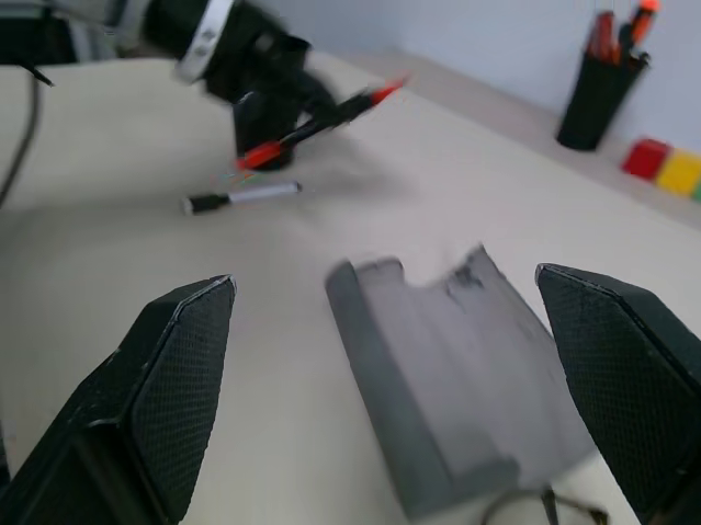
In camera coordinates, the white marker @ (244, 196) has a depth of 389 millimeters.
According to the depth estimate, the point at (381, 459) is 222 millimeters from the camera.
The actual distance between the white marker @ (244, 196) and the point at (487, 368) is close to 249 millimeters.
